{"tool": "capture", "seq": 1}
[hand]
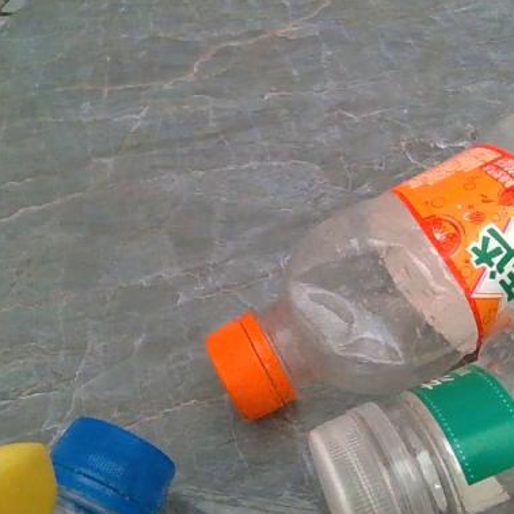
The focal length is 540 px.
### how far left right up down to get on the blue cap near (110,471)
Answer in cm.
left by 5, down by 3

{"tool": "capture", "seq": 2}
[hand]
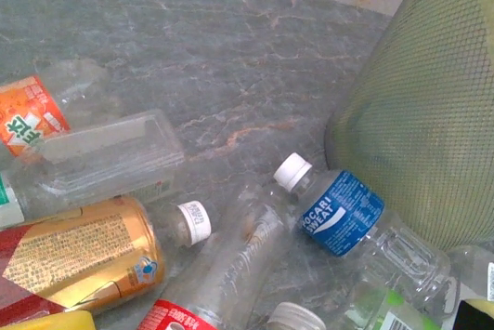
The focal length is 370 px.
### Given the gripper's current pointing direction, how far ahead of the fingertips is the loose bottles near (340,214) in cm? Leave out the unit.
18

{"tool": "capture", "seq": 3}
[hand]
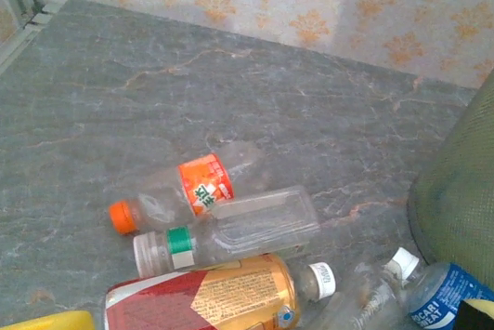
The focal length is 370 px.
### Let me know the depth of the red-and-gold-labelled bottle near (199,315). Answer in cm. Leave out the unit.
26

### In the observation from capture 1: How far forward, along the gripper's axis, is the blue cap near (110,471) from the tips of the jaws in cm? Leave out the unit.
2

